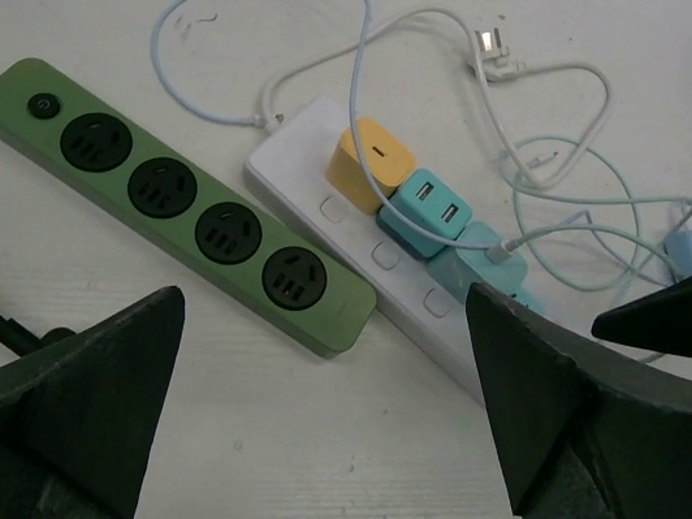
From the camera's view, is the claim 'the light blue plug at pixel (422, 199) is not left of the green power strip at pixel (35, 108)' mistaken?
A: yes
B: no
B: no
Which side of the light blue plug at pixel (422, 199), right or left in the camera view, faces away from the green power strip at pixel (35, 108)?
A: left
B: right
B: right
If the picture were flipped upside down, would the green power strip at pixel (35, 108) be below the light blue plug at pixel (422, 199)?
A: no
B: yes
B: yes
